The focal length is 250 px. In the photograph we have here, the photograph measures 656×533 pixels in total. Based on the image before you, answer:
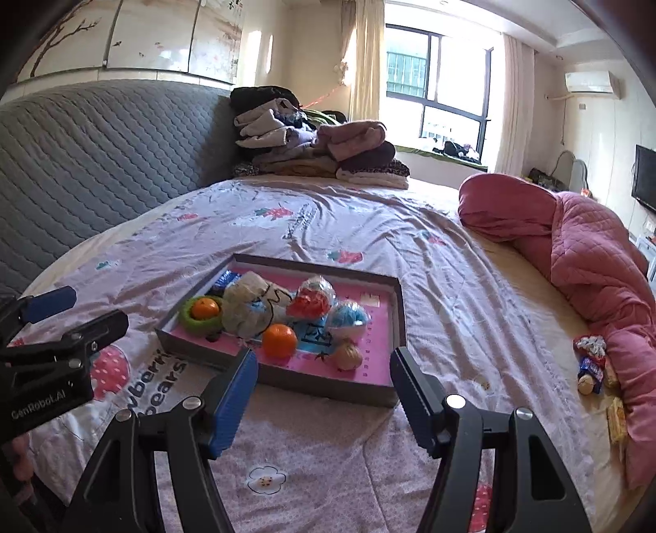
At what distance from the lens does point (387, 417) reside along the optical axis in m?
0.229

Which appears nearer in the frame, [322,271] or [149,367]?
[149,367]

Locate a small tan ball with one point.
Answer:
(347, 356)

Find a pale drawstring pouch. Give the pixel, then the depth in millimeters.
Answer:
(246, 306), 312 millimeters

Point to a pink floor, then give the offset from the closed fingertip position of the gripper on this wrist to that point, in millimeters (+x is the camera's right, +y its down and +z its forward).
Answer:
(379, 335), offset (72, 29, 201)

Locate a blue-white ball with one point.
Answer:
[349, 320]

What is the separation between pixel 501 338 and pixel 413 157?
9.064ft

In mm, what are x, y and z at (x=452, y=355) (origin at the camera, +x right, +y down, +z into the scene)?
(174, 94, 306)

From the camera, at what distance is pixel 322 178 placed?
1.244 meters

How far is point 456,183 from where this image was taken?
99.03 inches

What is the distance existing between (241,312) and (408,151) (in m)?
2.877

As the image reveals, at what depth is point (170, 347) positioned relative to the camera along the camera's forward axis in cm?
27.0

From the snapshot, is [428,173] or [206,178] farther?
[428,173]

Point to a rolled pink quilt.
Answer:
(574, 246)

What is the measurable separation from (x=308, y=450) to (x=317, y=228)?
524 mm

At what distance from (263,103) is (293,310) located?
56.96 inches

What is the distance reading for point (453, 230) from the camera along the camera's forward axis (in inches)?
26.47

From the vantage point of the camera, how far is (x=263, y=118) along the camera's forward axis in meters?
1.143

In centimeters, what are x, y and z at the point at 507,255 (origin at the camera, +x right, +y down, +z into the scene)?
(56.4, -9.8, 63.0)

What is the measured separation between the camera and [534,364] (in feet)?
0.873

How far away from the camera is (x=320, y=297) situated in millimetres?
327

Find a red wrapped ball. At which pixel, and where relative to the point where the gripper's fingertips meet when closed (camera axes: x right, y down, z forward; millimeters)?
[314, 301], offset (-15, -17, 190)
